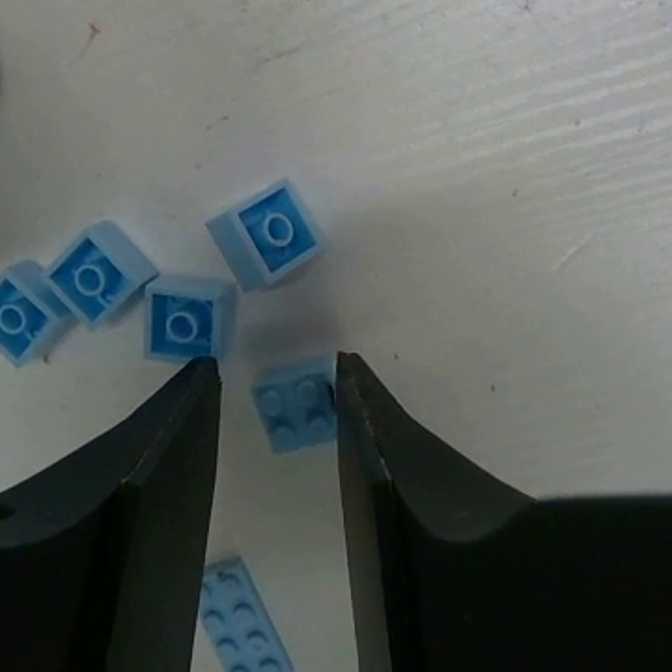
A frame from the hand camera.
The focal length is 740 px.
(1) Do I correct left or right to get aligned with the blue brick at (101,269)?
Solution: left
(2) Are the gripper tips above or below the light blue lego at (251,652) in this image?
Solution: above
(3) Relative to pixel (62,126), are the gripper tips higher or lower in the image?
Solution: lower
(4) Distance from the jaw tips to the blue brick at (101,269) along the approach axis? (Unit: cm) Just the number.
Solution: 1.5
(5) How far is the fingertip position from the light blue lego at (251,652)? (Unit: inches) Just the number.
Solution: 3.0
